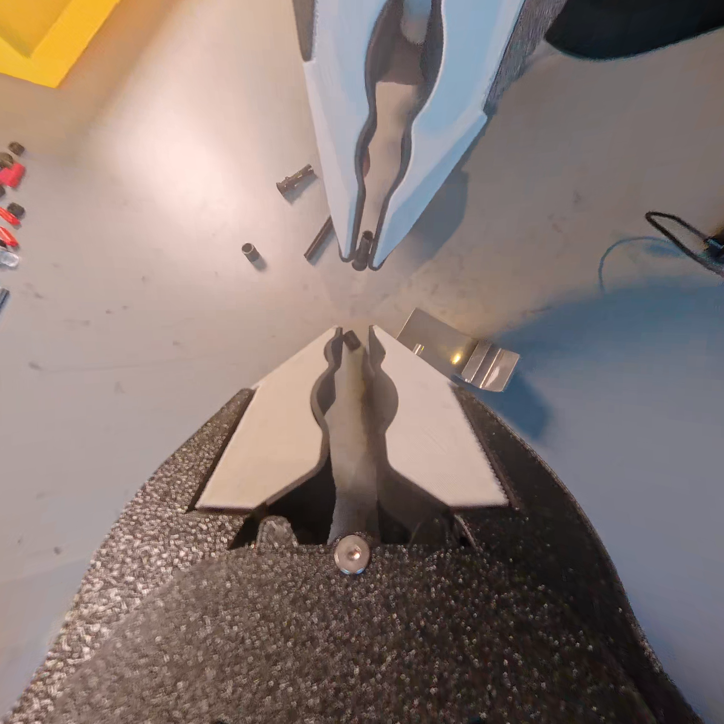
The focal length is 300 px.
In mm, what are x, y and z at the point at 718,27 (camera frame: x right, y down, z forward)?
(215, -202, 183)

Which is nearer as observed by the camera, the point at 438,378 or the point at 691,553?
the point at 438,378

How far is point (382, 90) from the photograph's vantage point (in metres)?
0.20

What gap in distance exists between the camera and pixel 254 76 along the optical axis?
0.20m

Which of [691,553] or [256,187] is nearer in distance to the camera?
[691,553]

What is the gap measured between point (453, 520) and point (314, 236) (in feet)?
0.53

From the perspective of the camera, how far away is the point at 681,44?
18.4cm

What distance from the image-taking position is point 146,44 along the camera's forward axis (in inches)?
8.57

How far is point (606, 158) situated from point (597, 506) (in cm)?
18.7

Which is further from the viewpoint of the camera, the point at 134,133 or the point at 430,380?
the point at 134,133

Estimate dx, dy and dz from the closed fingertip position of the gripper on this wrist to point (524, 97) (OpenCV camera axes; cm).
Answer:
(9.9, -14.7, 3.2)

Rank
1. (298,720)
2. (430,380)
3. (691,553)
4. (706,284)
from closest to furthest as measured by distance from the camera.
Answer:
(298,720), (430,380), (691,553), (706,284)

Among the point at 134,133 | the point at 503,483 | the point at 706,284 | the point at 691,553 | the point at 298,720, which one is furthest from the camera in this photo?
the point at 134,133

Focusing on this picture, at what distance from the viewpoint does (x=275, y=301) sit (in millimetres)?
169

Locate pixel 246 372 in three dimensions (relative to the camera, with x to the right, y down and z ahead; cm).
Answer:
(-6.2, 0.6, 16.2)

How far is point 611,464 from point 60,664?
185 millimetres

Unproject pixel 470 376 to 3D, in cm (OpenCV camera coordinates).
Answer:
(5.1, 0.7, 14.2)

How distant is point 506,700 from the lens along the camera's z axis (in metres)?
0.04

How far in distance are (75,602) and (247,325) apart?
0.15m

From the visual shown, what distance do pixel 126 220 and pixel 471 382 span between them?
0.734ft

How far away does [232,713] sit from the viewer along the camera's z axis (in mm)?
37

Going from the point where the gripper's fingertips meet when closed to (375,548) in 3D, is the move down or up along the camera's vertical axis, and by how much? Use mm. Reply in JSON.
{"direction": "down", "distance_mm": 47}

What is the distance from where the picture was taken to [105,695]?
3.8 cm

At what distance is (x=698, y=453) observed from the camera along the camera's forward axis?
137mm

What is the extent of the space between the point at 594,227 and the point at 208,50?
0.28 m

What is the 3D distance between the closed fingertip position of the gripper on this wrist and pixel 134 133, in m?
0.21

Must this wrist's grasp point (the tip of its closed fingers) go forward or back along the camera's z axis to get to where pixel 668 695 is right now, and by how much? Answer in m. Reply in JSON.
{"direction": "back", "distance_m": 0.111}
